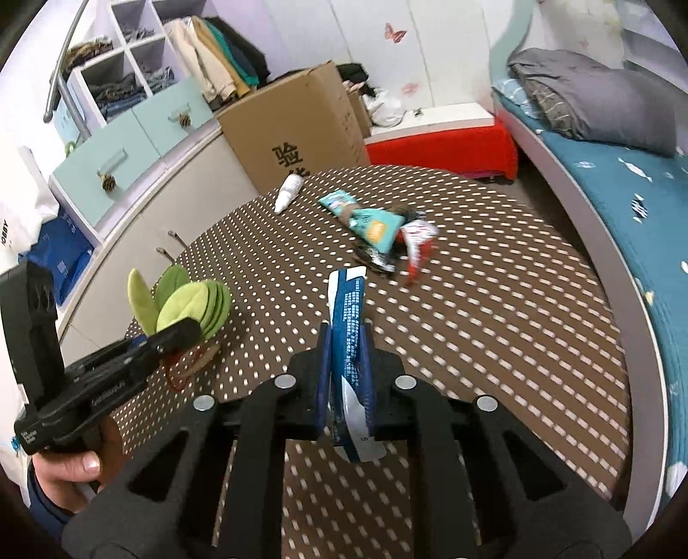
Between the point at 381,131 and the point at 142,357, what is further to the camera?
the point at 381,131

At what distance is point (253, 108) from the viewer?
81.2 centimetres

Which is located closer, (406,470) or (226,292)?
(406,470)

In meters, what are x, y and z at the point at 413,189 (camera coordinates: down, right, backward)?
(-0.083, 0.075, -0.279)

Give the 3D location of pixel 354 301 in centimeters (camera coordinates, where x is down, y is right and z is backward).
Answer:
(1.8, 0.5, -13.2)

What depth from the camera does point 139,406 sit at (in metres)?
0.200

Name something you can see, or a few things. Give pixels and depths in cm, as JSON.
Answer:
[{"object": "red-sided bench", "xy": [443, 142], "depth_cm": 114.6}, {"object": "white tube", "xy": [290, 191], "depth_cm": 34.3}, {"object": "plush", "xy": [185, 301], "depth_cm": 17.4}]

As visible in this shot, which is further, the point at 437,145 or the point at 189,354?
the point at 437,145

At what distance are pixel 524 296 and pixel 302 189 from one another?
309 millimetres

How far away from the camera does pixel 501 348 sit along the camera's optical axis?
14.2 cm

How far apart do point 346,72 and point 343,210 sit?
4.120 feet

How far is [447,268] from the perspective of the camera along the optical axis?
0.653ft

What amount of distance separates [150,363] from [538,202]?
152.4 cm

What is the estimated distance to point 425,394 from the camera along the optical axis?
0.071 m

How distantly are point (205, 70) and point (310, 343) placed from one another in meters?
1.260

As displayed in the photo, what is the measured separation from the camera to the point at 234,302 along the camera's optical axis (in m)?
0.258

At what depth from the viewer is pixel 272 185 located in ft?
3.583

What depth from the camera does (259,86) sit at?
3.482ft
